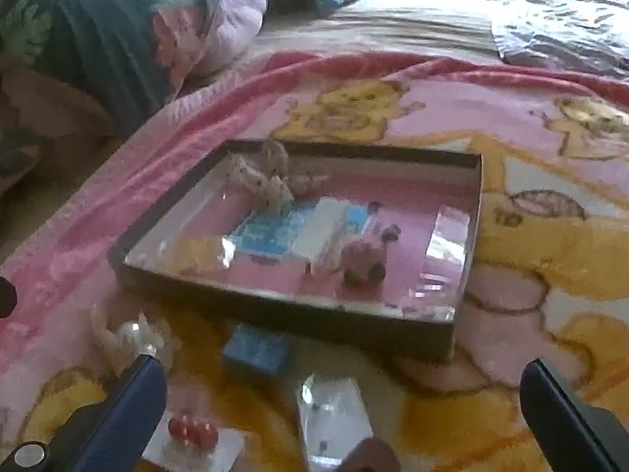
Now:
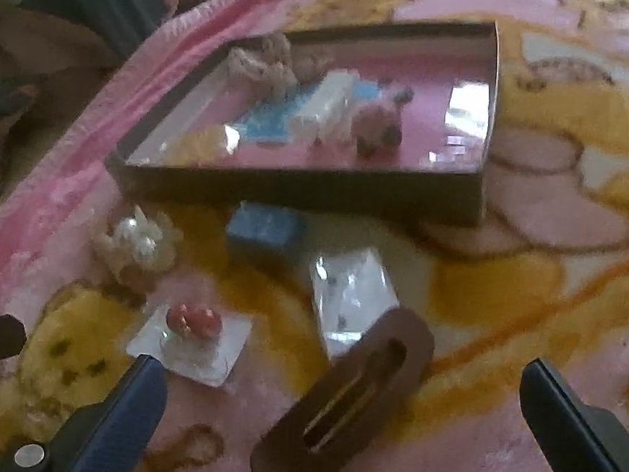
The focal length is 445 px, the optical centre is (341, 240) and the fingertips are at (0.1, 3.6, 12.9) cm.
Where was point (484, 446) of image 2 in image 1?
out of view
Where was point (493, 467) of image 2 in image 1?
out of view
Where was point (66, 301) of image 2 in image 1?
[65, 386]
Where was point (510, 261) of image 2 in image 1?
[471, 398]
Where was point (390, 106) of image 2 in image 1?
[377, 244]
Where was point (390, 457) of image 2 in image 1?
out of view
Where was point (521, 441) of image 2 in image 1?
out of view
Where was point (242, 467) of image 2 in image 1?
out of view
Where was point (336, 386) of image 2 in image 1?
out of view
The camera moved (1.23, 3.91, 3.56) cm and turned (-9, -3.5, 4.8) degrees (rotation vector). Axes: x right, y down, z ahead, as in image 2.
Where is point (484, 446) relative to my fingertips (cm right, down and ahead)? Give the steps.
In image 1: out of view, so can't triangulate
Estimated depth ≈ 16.4 cm
Right of the camera ≈ 5.9 cm
Down from the camera ≈ 8.6 cm
Offset = (right, down, depth) - fingertips = (5.9, 8.6, 16.4) - (0.1, 3.6, 12.9) = (5.8, 5.0, 3.5) cm
Between the fingers? no
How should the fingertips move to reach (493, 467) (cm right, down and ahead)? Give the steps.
In image 1: out of view, so can't triangulate
Estimated depth ≈ 15.7 cm
Right of the camera ≈ 6.2 cm
Down from the camera ≈ 9.3 cm
Offset = (right, down, depth) - fingertips = (6.2, 9.3, 15.7) - (0.1, 3.6, 12.9) = (6.1, 5.7, 2.8) cm
Between the fingers? no
